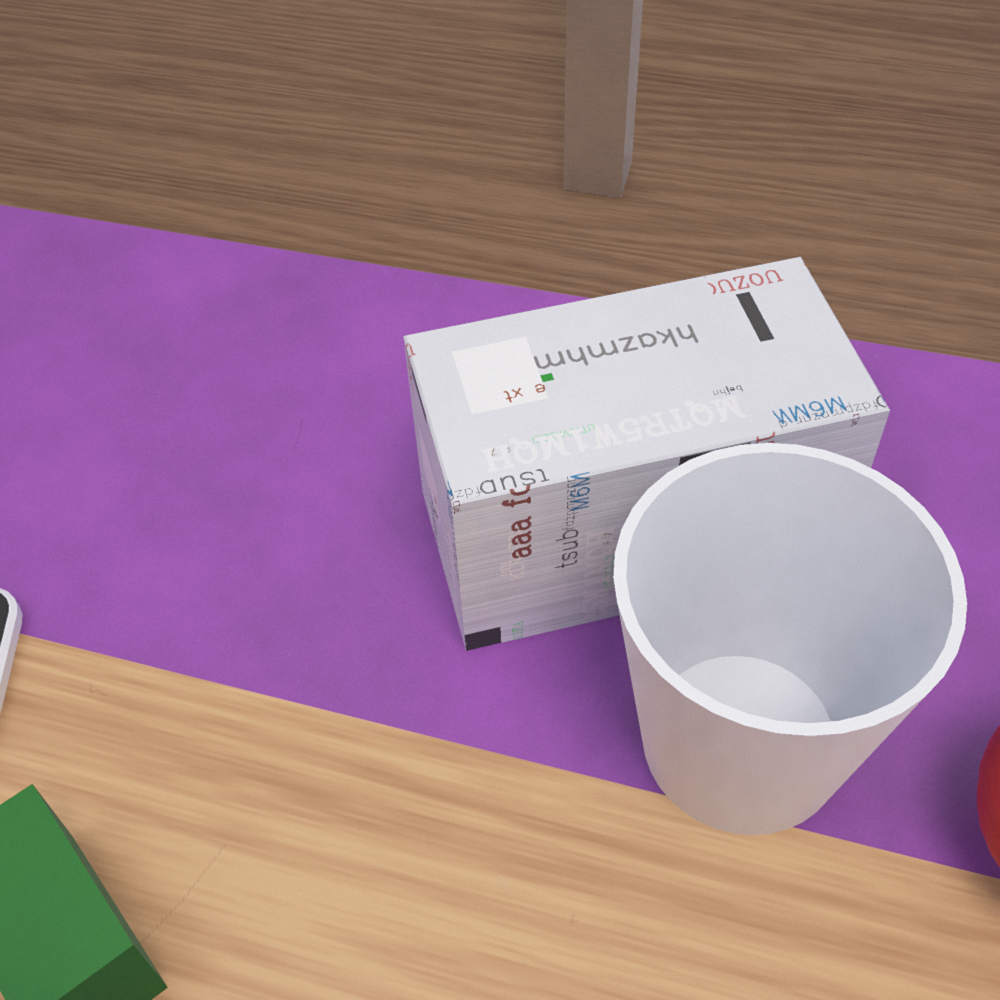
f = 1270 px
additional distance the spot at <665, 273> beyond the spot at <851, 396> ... 1.241 meters
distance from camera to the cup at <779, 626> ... 0.373 meters
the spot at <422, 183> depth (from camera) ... 1.711 meters
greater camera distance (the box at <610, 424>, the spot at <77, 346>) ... The spot at <77, 346>
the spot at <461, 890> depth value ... 0.350 meters
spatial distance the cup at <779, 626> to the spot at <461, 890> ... 0.119 meters
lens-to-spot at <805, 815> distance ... 0.350 meters
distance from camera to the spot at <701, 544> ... 0.347 meters
